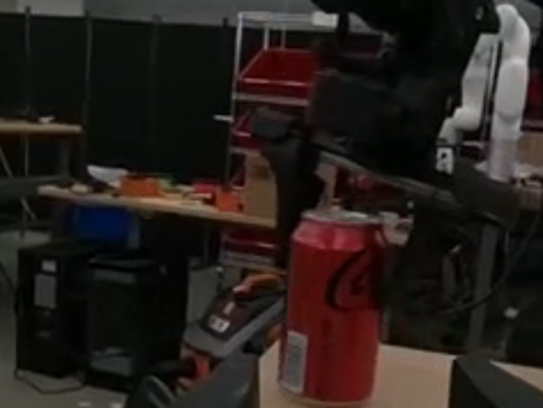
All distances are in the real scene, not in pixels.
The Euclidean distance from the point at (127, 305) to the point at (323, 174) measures 2.65 m.
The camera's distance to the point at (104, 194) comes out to 3.33 m.
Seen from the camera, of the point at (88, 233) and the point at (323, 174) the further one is the point at (88, 233).
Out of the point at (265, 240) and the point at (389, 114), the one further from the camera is the point at (265, 240).
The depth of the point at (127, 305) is 3.04 m.
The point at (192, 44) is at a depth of 4.88 m.
